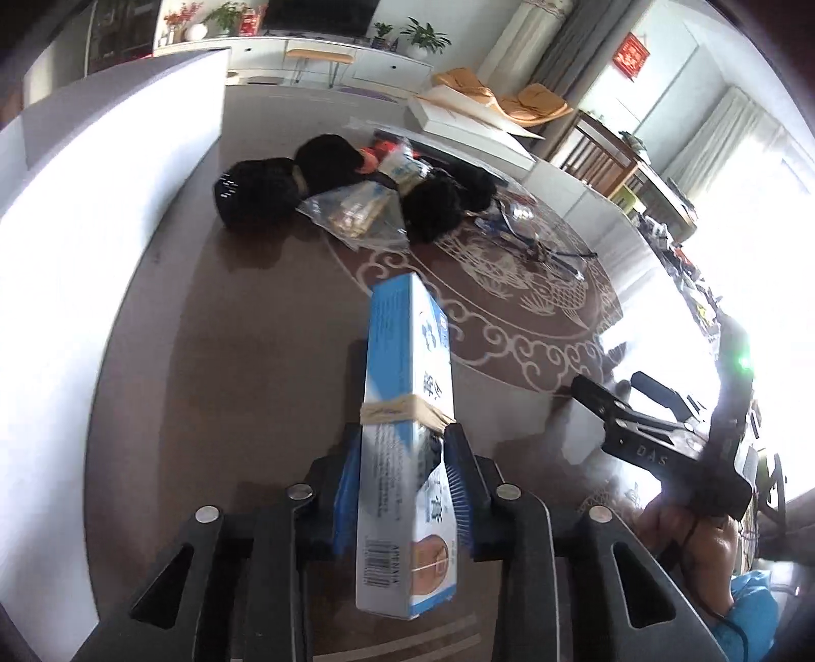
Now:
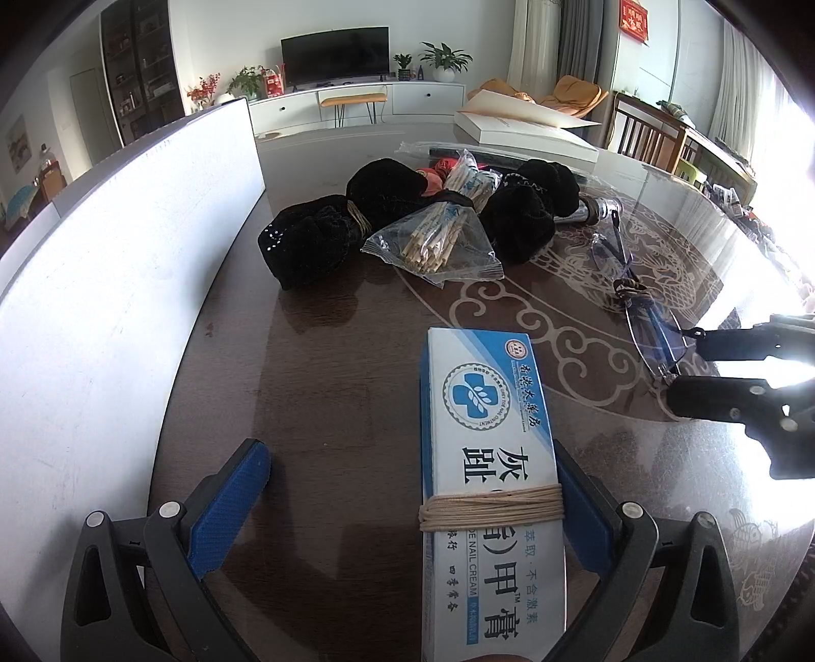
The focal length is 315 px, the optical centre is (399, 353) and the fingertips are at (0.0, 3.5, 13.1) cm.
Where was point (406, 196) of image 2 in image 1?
[343, 170]
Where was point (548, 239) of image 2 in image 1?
[454, 228]
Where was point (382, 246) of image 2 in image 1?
[314, 209]
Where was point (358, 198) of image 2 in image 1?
[303, 164]
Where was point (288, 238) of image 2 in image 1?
[241, 189]
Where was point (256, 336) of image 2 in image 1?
[195, 269]
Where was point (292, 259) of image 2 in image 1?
[238, 207]
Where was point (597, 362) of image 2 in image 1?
[473, 332]
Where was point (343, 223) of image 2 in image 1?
[286, 184]
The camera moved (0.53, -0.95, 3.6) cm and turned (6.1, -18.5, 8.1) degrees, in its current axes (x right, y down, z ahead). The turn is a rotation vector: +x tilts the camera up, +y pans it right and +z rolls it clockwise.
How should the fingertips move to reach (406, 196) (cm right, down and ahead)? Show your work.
Same point in image 1: (343, 170)
Lens distortion: too large to triangulate
Depth by eye ≈ 17.8 cm
Right of the camera ≈ 0.4 cm
Down from the camera ≈ -9.8 cm
From the fingertips = (right, down, depth) - fingertips = (0.4, -9.8, 17.8) - (0.0, 3.5, 13.1) = (0.4, -13.3, 4.7) cm
Between the fingers? no
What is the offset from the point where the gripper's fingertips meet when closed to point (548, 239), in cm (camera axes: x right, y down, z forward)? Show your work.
Same point in image 1: (454, 228)
Lens distortion: too large to triangulate
Depth by eye ≈ 16.3 cm
Right of the camera ≈ 8.8 cm
Down from the camera ≈ -6.8 cm
From the fingertips = (right, down, depth) - fingertips = (8.8, -6.8, 16.3) - (0.0, 3.5, 13.1) = (8.8, -10.3, 3.2) cm
Between the fingers? no
